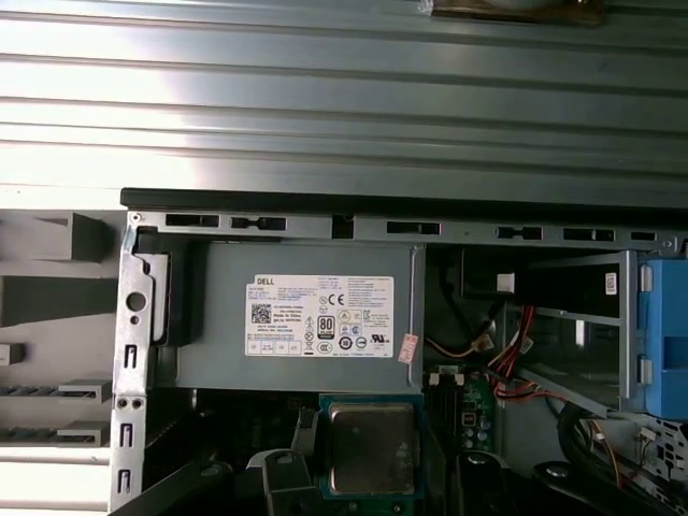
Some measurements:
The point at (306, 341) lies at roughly 22.2cm from the camera.
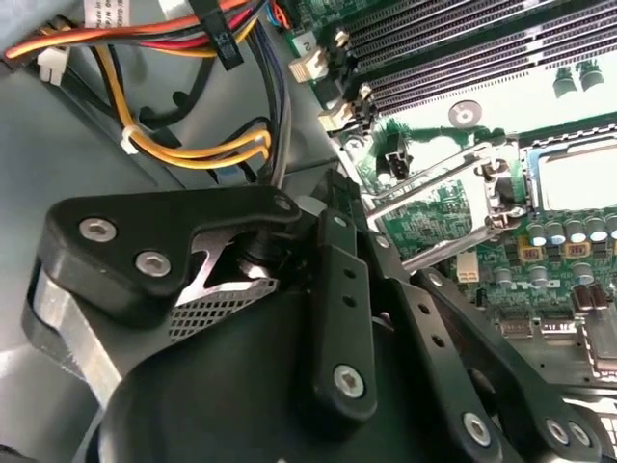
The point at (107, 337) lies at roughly 6.8cm from the camera.
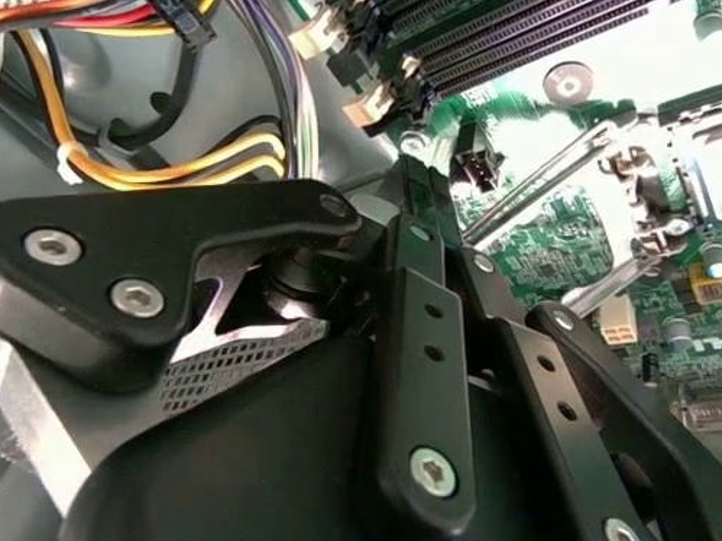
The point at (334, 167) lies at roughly 18.2cm from the camera.
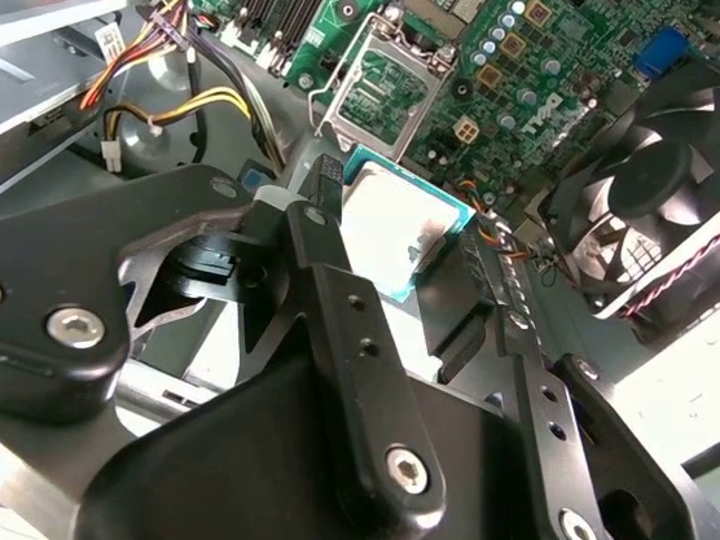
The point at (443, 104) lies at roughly 28.7cm from the camera.
